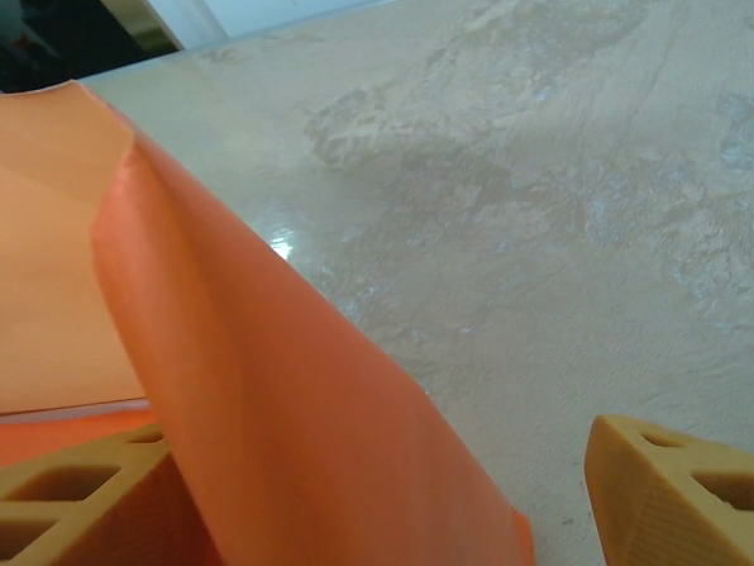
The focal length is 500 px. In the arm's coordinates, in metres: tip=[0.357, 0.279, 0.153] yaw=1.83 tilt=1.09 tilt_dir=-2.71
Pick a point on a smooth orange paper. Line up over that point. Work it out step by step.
Smooth orange paper: at (316, 457)
Going straight down, the gripper lands at: (515, 523)
Error right in the image ≈ -0.005 m
Error up in the image ≈ -0.009 m (measured parallel to the ground, though from here the point appears above the landing spot)
Image right, in the arm's axes = (cos(yaw), sin(yaw)) = (cos(1.83), sin(1.83)) = (-0.256, 0.967)
Image up, in the arm's axes = (-sin(yaw), cos(yaw)) = (-0.967, -0.256)
Move = error right × image right + error up × image up = -0.005 × (-0.256, 0.967) + (-0.009) × (-0.967, -0.256) = (0.010, -0.003) m
Goal = tip + move = (0.357, 0.279) + (0.010, -0.003) = (0.367, 0.276) m
Distance to move = √(0.010² + (-0.003)²) = 0.010 m
Lined up before moving (within 0.02 m)? 0.010 < 0.02, so yes
